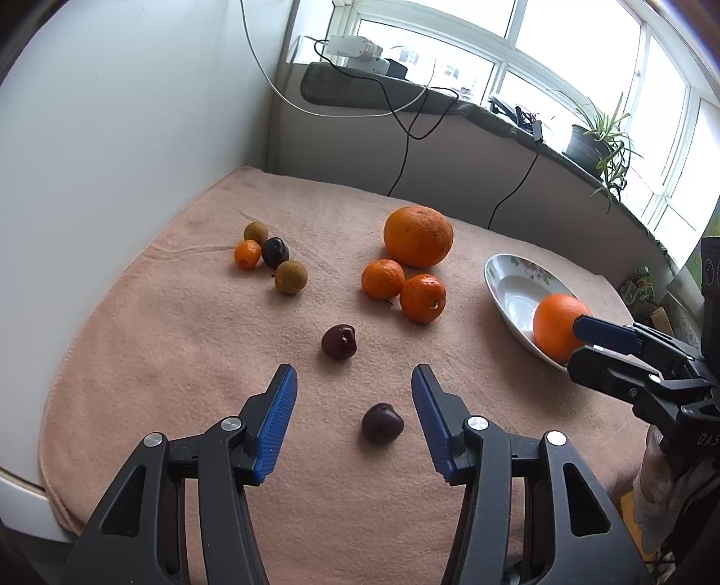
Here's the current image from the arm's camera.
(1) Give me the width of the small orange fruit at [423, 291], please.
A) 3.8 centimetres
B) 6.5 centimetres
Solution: A
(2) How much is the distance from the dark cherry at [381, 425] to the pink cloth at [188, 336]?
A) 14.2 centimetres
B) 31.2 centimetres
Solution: A
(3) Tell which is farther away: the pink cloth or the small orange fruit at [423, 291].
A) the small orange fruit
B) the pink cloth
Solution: A
